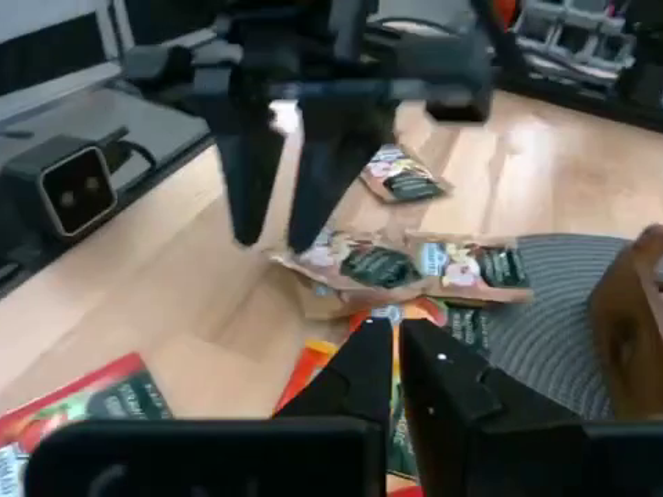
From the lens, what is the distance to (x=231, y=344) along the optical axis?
23.0cm

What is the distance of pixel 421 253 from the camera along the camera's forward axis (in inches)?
11.37

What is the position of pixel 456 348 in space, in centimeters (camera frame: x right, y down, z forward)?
(2.4, 1.9, 8.4)

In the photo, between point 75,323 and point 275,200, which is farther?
point 275,200

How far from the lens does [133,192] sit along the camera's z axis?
31.5cm

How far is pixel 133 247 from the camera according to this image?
0.276 metres

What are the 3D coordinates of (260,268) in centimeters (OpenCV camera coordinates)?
(-4.2, 1.2, 27.3)

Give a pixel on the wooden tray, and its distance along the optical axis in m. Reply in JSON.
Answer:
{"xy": [622, 329], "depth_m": 0.226}

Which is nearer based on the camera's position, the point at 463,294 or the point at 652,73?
the point at 463,294

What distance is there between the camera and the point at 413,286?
10.27 inches

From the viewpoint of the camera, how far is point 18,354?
215 mm

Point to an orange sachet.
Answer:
[322,362]

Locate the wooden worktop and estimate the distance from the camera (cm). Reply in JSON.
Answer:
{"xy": [185, 305], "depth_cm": 24.6}

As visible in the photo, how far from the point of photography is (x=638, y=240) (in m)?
0.236

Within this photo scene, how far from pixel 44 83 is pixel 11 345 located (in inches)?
90.79

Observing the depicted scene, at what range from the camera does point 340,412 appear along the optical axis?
0.061 m

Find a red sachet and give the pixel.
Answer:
(60, 414)

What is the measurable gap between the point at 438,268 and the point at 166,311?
0.522 ft

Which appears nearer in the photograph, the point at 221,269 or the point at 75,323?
the point at 75,323

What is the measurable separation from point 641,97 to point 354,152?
0.447 m

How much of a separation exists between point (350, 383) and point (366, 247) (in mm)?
215

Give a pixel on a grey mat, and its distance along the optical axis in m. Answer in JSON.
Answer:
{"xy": [543, 340], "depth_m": 0.249}
